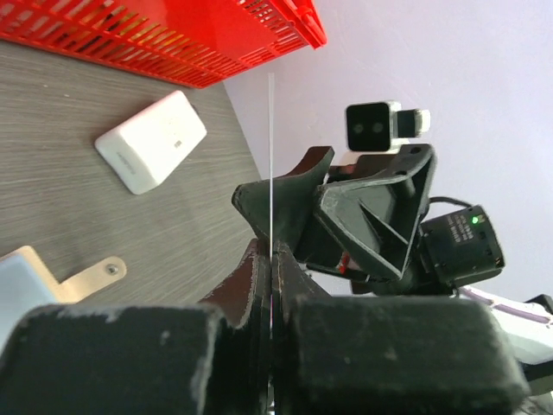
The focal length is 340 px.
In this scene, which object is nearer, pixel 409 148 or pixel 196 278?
pixel 409 148

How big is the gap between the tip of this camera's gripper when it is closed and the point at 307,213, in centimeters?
11.1

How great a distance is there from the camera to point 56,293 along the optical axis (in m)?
0.27

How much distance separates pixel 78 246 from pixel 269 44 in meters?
0.38

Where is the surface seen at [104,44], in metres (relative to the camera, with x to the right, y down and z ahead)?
(-0.188, -0.180, 0.366)

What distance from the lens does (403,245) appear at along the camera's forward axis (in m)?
0.21

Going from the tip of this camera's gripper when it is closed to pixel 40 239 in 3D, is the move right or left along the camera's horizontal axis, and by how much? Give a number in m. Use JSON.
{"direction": "left", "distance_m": 0.194}

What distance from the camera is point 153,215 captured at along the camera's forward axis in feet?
1.33

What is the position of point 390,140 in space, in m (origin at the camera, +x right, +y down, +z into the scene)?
(0.094, -0.058, 0.284)

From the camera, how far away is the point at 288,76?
0.73 meters

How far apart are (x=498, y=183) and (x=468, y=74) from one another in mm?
214

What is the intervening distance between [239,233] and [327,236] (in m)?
0.35

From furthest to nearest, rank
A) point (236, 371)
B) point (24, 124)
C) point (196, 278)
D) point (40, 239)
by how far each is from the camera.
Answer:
point (196, 278) → point (24, 124) → point (40, 239) → point (236, 371)

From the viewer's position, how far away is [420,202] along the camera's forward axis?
0.724ft

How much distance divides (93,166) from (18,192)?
85 millimetres

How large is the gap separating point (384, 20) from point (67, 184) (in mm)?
634

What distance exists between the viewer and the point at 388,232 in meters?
0.20

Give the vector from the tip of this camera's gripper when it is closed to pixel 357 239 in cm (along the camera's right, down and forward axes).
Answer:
(4.6, -0.2, 3.3)

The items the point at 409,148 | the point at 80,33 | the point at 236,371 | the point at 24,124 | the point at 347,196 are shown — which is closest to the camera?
the point at 236,371

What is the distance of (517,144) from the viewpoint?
0.62 meters

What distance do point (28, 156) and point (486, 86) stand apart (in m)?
0.71

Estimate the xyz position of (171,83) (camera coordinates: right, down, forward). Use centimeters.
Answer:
(-17.0, -20.2, 54.3)

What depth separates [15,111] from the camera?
0.974ft

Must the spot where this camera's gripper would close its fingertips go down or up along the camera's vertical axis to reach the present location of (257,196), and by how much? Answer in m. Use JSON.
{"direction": "up", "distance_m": 0.026}

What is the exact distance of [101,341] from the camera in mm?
32

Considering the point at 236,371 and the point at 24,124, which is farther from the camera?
the point at 24,124

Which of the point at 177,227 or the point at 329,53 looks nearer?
the point at 177,227
